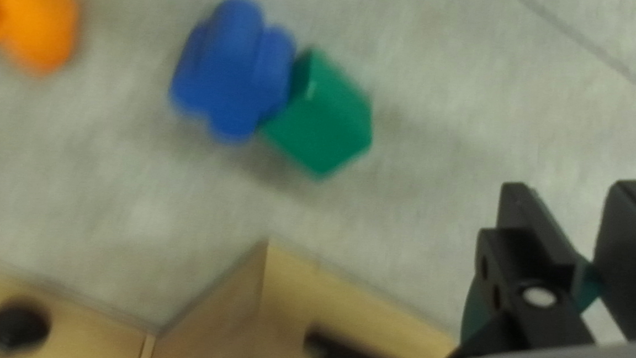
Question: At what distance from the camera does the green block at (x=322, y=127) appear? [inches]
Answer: 9.7 in

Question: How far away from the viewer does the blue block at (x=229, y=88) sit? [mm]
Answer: 223 mm

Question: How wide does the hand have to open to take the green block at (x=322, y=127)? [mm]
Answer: 42 mm

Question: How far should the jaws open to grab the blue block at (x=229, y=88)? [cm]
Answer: 4.9 cm

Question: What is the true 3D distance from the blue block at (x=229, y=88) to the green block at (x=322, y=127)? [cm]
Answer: 4.2 cm

